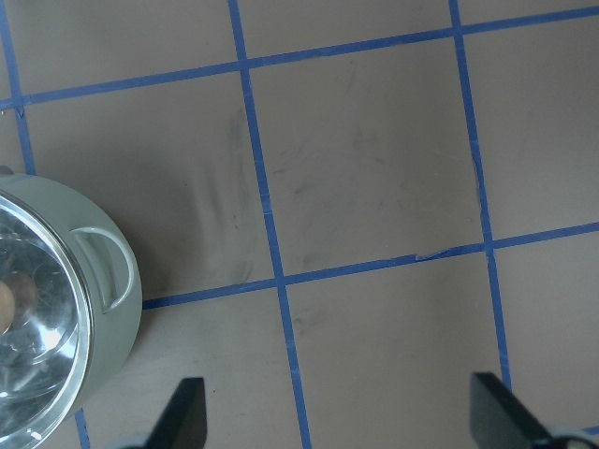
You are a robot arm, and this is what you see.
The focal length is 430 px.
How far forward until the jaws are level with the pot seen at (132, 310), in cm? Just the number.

25.6

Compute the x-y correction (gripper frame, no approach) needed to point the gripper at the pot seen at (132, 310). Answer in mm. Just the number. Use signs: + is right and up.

-177, -48

